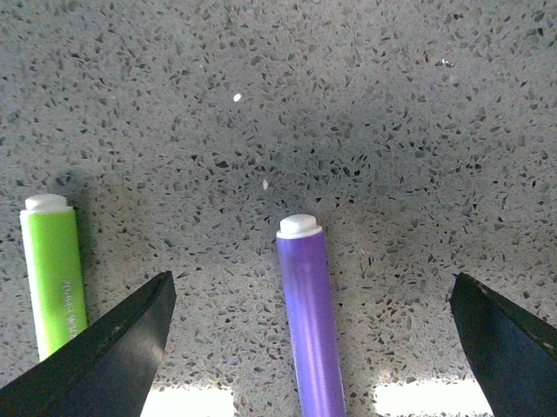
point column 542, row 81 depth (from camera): 10.9 cm
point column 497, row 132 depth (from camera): 11.2 cm
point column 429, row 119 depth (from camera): 11.2 cm
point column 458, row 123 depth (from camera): 11.2 cm
